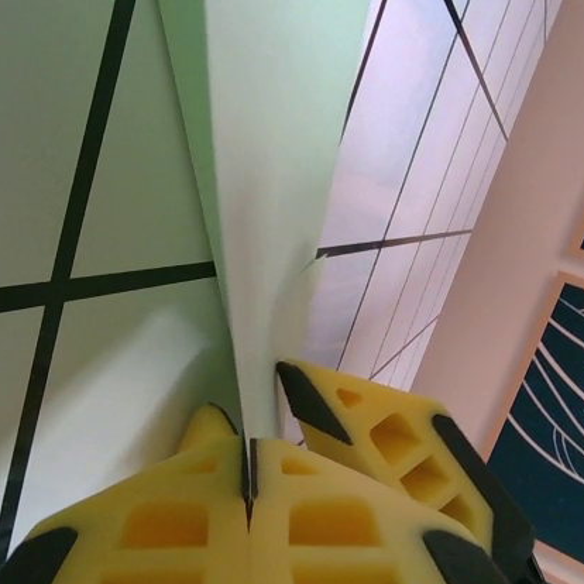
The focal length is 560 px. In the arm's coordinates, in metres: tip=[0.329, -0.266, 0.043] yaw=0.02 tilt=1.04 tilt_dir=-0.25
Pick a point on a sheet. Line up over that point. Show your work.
Sheet: pixel (272, 133)
Where the gripper would land: (103, 384)
Offset right in the picture ≈ 0.061 m
Offset up in the picture ≈ 0.027 m
Picture right, in the arm's axes = (cos(yaw), sin(yaw)) = (cos(0.02), sin(0.02)) = (1.000, 0.020)
Picture up, in the arm's axes = (-sin(yaw), cos(yaw)) = (-0.020, 1.000)
Move = offset right × picture right + offset up × picture up = 0.061 × (1.000, 0.020) + 0.027 × (-0.020, 1.000) = (0.060, 0.028) m
Target = tip + move = (0.329, -0.266) + (0.060, 0.028) = (0.389, -0.238) m
Length of the move = √(0.060² + 0.028²) = 0.066 m
Lined up before the move (within 0.02 m)? 0.066 ≥ 0.02, so no
